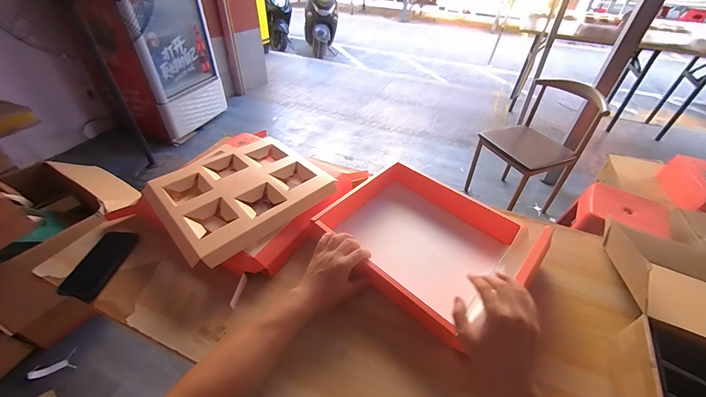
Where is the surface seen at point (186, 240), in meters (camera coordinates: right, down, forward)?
(-0.328, 0.083, 0.595)

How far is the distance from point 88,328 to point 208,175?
108.3 cm

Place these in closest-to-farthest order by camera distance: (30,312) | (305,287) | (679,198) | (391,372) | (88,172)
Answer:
(391,372), (305,287), (30,312), (679,198), (88,172)

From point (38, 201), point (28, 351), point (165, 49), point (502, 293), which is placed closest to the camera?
point (502, 293)

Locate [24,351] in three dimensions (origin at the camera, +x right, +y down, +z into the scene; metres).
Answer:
(-1.240, 0.576, 1.140)

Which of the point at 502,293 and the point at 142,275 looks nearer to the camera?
the point at 502,293

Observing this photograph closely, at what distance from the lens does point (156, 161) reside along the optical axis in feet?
7.02

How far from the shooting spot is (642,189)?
1632 millimetres

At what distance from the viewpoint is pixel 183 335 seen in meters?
0.54

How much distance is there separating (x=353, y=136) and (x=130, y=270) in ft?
7.08

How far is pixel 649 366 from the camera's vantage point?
43.4 centimetres

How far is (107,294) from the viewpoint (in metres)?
0.59

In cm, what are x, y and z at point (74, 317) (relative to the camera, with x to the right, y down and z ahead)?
(-111.5, 47.6, 121.1)

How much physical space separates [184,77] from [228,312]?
7.576ft

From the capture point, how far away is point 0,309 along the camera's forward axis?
0.97 m

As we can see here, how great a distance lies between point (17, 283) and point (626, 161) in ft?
9.92

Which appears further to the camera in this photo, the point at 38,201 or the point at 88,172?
the point at 88,172

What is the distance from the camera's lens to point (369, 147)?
2.52 meters

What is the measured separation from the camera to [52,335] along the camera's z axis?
3.885ft

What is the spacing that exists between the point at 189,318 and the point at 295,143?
2.03 metres

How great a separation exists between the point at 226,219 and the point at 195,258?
0.369 ft

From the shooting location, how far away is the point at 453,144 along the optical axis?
2.59m

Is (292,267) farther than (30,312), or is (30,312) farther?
(30,312)
